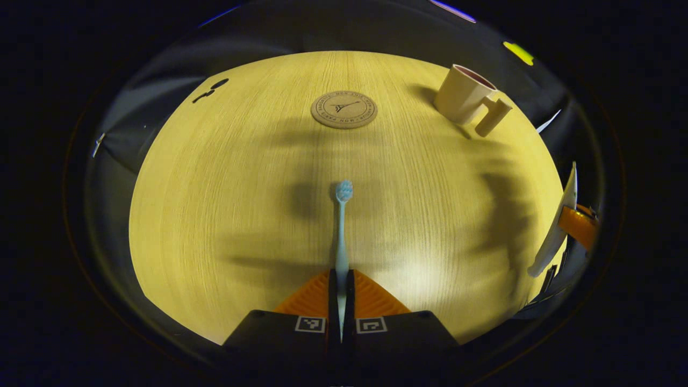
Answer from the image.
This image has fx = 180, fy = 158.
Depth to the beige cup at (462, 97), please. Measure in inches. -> 6.1 in.
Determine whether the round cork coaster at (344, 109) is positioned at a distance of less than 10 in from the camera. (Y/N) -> Y.
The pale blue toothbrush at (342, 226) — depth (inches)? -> 6.0 in.
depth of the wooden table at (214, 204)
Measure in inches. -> 6.4 in.
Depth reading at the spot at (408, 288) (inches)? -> 5.3 in.
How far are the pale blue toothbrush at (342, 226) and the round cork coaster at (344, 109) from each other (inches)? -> 6.8 in.
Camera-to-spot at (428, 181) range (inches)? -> 6.7 in.
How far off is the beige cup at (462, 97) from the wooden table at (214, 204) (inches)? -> 14.2 in.
